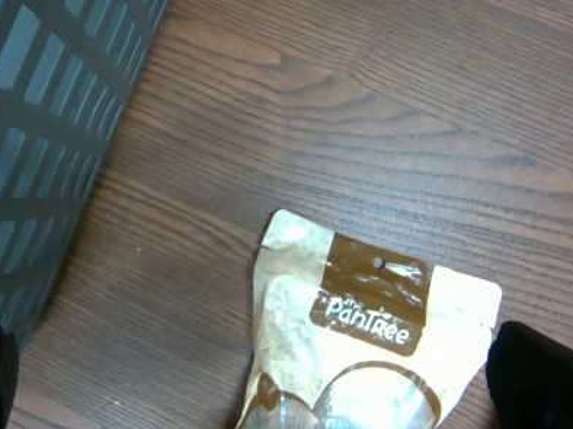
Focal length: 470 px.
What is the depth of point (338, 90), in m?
0.332
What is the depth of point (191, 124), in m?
0.334
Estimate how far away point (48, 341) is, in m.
0.327
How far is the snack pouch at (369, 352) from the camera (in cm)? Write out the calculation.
True span ≈ 14.4 cm
Edge pixels: (254, 324), (470, 378)
Span in the image = √((470 − 254)² + (378 − 324)²) = 223 px
Depth = focal length × true span / span in the image = 470 × 14.4 / 223 = 30.3 cm
